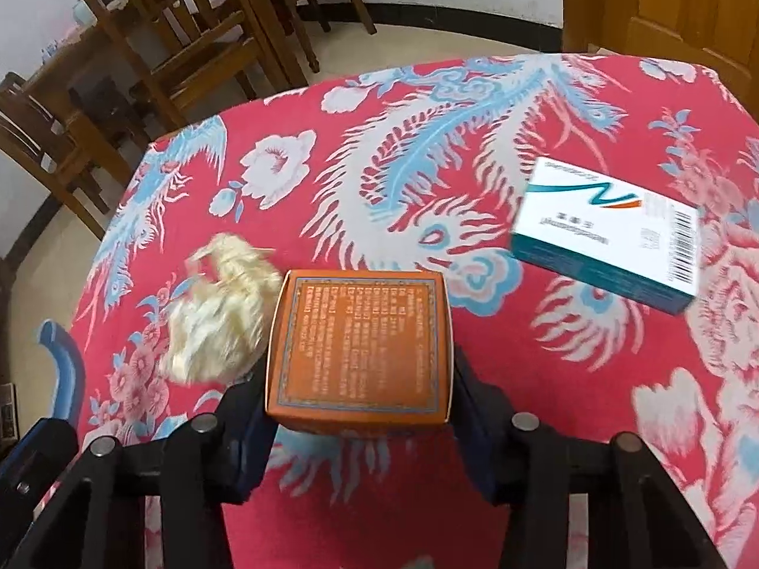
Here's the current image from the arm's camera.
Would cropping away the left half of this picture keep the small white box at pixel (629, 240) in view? yes
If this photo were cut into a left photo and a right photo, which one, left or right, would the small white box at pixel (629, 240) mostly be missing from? left
